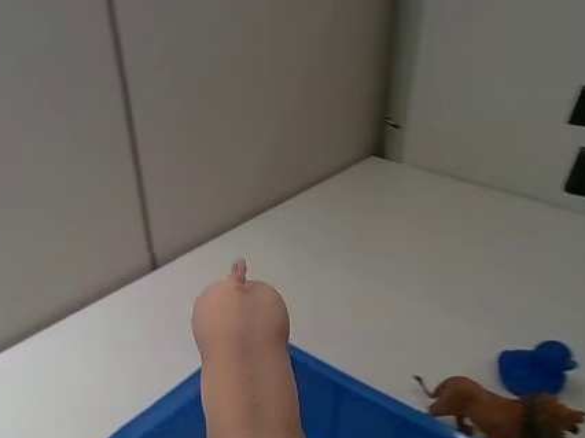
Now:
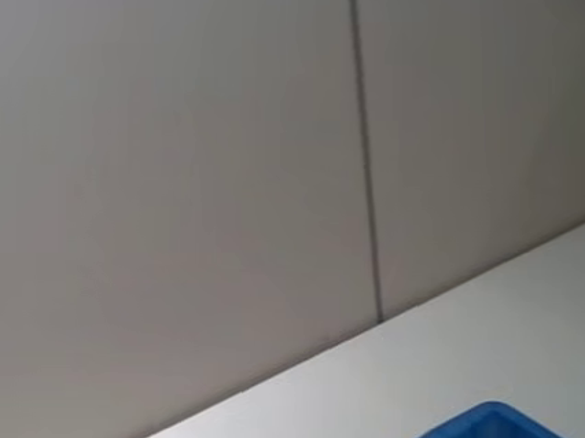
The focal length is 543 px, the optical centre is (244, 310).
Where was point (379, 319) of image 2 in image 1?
[153, 265]
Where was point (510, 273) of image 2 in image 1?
[277, 218]
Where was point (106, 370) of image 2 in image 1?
out of view
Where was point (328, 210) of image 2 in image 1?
[86, 143]
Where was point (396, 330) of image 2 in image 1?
[169, 276]
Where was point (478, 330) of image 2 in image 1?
[249, 271]
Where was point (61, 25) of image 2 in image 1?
out of view
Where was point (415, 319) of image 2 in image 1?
[188, 264]
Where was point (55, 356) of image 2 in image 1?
out of view
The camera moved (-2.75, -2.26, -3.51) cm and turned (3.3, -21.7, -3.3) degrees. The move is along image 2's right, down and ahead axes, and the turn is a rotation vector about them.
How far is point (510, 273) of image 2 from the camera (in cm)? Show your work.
In image 1: (277, 218)
Lens distortion: small
Without the rotation = (277, 218) rotated by (-3.3, 21.7, 3.3) degrees = (503, 251)
Parallax in y = 251 − 273 = -22 px
Pixels from centre = 251 − 310 = -59 px
Depth = (focal length × move down − pixels from centre × move ahead) / parallax = (543 × (-2.26) − (-59) × (-3.51)) / (-22) = (-1227.18 − 207.09) / (-22) = -1434.27 / (-22) = 65.2 cm
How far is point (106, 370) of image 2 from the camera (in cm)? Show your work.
In image 1: out of view, so can't triangulate
Depth ≈ 47.8 cm
